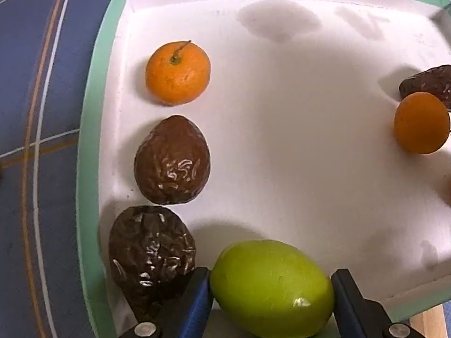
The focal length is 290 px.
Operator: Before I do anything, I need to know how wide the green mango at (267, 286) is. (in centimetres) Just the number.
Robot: 4.7
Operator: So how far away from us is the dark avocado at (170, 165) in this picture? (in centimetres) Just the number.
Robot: 11.0
